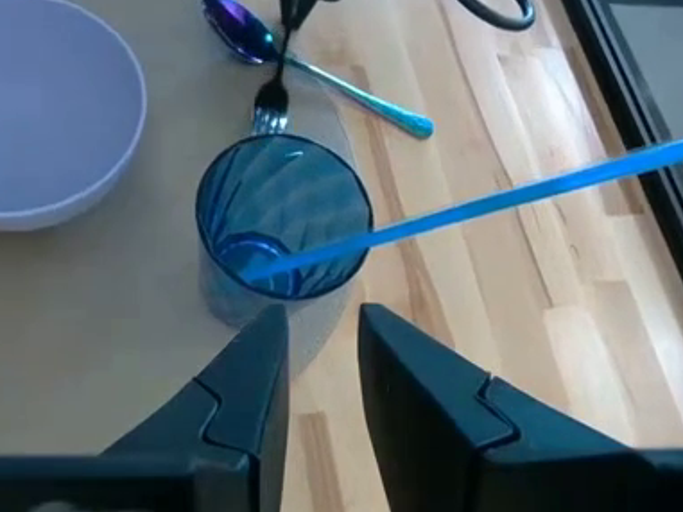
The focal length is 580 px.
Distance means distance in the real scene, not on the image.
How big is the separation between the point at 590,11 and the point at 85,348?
532 millimetres

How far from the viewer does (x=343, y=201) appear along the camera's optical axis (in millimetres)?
310

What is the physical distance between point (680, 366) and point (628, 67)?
268 millimetres

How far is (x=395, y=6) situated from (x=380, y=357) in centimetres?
48.5

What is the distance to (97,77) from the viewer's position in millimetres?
344

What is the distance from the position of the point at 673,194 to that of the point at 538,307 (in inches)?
6.61

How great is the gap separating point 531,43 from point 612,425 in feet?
1.098

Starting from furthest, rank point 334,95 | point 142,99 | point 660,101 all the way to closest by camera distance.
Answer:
point 660,101 > point 334,95 > point 142,99

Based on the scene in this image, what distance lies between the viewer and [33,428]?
31.2cm

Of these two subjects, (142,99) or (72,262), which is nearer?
(142,99)

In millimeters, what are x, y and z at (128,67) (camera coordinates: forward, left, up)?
(331, 127, 112)

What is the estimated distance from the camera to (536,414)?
0.070 meters

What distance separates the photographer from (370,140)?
45.5 centimetres

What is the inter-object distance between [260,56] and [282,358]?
399mm

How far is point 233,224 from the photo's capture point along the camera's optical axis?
353 millimetres

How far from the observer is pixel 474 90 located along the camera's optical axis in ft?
1.659

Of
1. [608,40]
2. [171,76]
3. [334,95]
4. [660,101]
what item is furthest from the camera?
[660,101]

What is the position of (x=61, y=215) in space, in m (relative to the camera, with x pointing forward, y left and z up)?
(0.306, 0.154, 0.022)

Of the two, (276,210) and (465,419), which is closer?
(465,419)

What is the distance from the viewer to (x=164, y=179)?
1.281 ft

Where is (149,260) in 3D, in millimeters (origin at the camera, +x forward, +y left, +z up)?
(367, 124, -3)

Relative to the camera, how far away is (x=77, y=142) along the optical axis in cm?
35.3

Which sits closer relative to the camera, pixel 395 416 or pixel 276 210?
pixel 395 416
